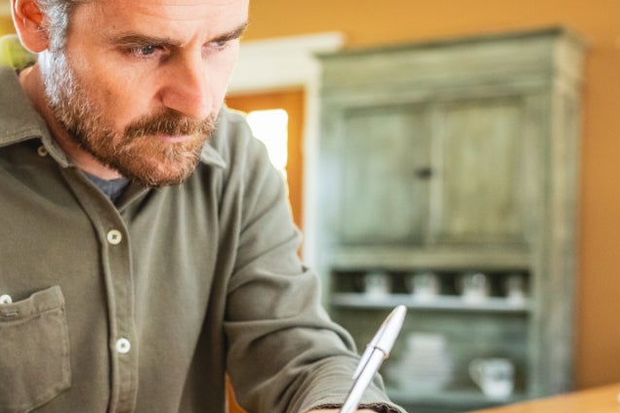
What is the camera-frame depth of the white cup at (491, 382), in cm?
440.6
